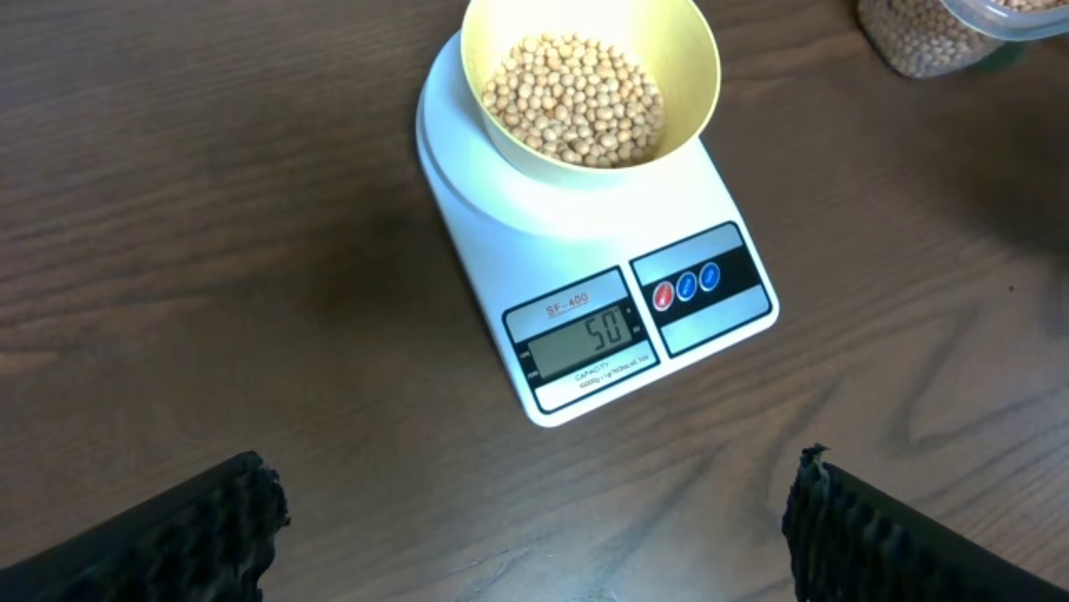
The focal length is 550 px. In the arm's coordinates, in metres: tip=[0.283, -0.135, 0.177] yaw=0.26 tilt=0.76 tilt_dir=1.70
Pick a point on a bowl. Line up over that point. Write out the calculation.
Bowl: pixel (658, 30)
Going straight down, the gripper lands at: (489, 477)
Gap right in the image ≈ 0.074 m
Gap up in the image ≈ 0.216 m
Image right, in the arm's axes = (cos(yaw), sin(yaw)) = (cos(0.26), sin(0.26)) = (0.966, 0.257)
Image up, in the arm's axes = (-sin(yaw), cos(yaw)) = (-0.257, 0.966)
Move = gap right × image right + gap up × image up = 0.074 × (0.966, 0.257) + 0.216 × (-0.257, 0.966) = (0.016, 0.228) m
New position = tip + move = (0.283, -0.135) + (0.016, 0.228) = (0.299, 0.093) m
Length of the move = √(0.016² + 0.228²) = 0.229 m
Lined up before moving (within 0.02 m)? 0.229 ≥ 0.02, so no
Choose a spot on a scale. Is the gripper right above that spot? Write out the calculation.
Scale: pixel (618, 276)
Going straight down, the gripper lands at: (489, 477)
Gap right in the image ≈ 0.062 m
Gap up in the image ≈ 0.099 m
Image right, in the arm's axes = (cos(yaw), sin(yaw)) = (cos(0.26), sin(0.26)) = (0.966, 0.257)
Image up, in the arm's axes = (-sin(yaw), cos(yaw)) = (-0.257, 0.966)
Move = gap right × image right + gap up × image up = 0.062 × (0.966, 0.257) + 0.099 × (-0.257, 0.966) = (0.034, 0.112) m
New position = tip + move = (0.283, -0.135) + (0.034, 0.112) = (0.317, -0.023) m
Length of the move = √(0.034² + 0.112²) = 0.117 m
Lined up (within 0.02 m)? 0.117 ≥ 0.02, so no
